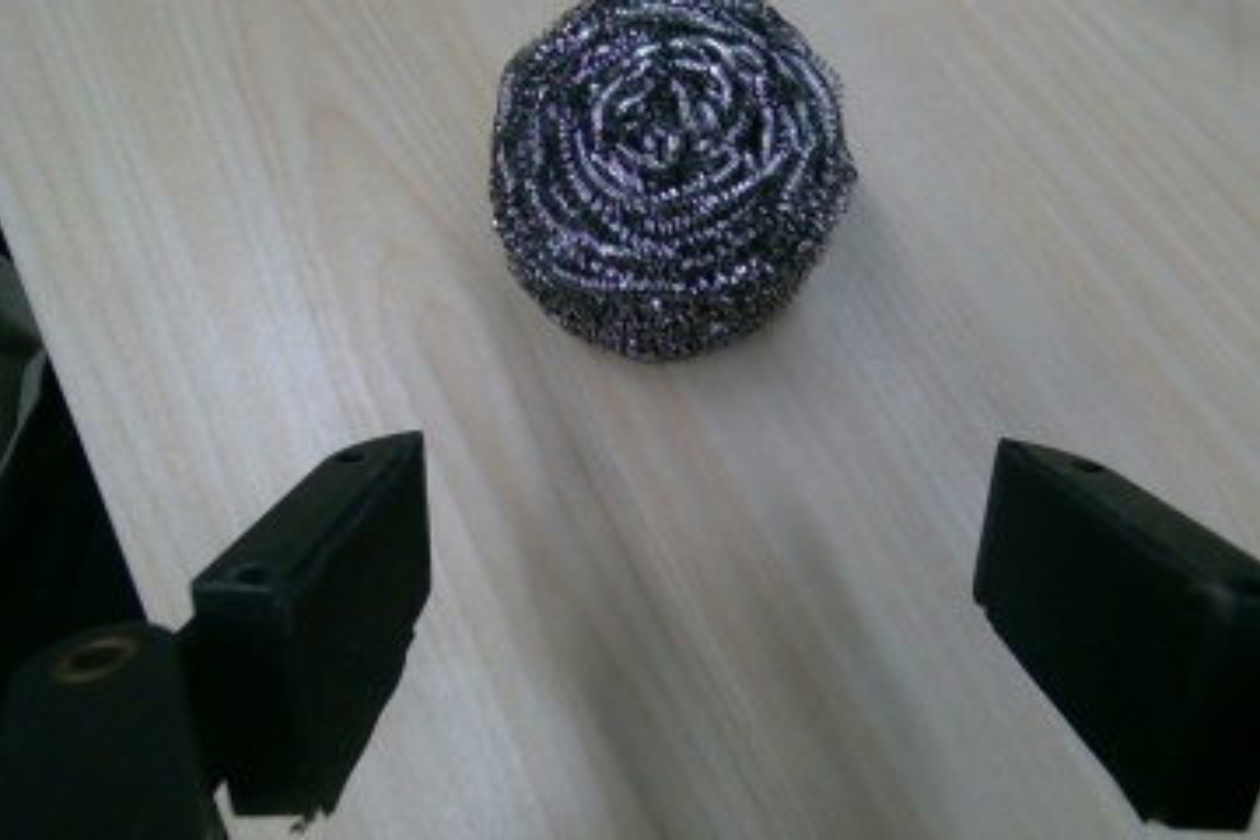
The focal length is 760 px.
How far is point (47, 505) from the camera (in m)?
0.246
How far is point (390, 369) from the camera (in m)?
0.149
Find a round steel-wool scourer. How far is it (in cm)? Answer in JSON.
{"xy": [673, 173], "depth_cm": 11.0}
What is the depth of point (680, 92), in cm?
11.3
